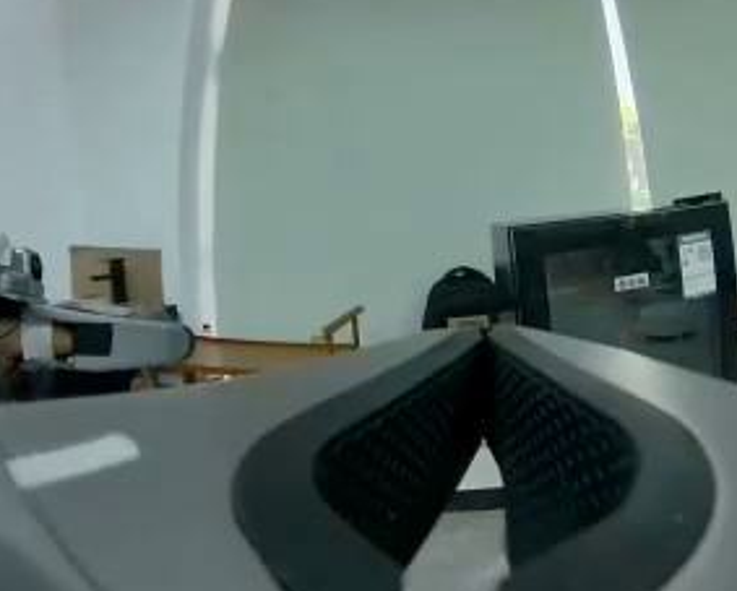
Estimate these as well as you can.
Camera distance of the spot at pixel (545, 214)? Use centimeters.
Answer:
132.7 centimeters
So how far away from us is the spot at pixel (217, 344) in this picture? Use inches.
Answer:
56.9 inches
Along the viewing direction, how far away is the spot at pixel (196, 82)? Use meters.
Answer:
1.536 meters
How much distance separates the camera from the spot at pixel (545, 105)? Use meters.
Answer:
1.234 meters
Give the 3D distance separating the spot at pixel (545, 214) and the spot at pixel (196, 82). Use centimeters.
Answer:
154.2 centimeters
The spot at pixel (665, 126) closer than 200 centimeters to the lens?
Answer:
Yes
